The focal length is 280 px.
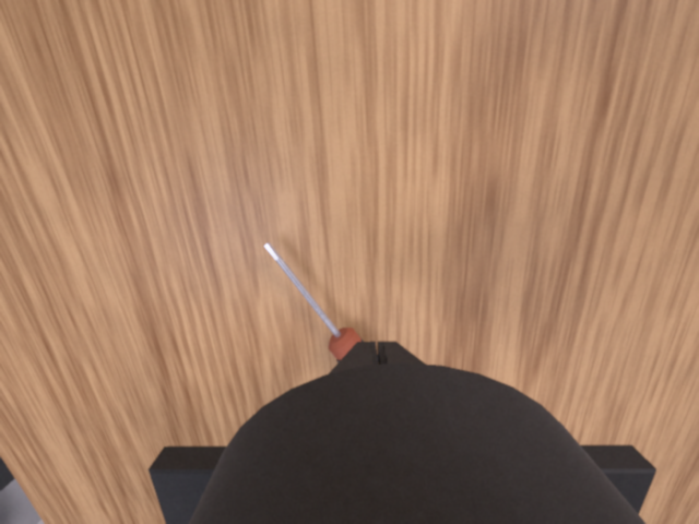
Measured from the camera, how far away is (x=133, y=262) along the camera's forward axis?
167 mm

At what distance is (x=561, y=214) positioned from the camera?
14.5cm

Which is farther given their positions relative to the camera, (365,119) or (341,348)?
(341,348)

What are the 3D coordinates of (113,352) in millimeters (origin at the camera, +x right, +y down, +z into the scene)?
(-163, 62, 190)

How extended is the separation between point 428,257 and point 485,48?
100mm

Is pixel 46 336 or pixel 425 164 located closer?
pixel 425 164

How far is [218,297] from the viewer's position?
0.17m

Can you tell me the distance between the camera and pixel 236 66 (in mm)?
131

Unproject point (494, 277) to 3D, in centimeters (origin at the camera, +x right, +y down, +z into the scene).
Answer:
(8.3, 0.9, 15.8)

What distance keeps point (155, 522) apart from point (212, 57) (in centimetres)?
37.1

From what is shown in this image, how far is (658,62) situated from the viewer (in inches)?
4.79

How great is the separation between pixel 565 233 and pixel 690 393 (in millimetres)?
146

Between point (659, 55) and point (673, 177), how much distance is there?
5.7 cm

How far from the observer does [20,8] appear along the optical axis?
5.03 inches

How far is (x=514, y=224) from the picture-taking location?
0.484 feet

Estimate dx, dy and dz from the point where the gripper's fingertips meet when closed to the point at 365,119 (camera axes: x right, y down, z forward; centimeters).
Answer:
(-0.3, -10.7, 2.6)

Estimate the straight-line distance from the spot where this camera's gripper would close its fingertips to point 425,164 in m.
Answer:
0.10

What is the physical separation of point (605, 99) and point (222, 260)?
0.691 feet

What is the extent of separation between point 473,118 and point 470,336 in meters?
0.12

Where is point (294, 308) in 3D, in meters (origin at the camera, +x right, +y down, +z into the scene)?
(-0.034, 0.029, 0.171)

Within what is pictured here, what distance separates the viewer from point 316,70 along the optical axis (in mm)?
129

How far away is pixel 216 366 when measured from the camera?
0.620 ft

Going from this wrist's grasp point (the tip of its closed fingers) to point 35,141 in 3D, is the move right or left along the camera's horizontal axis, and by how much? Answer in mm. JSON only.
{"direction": "left", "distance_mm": 178}
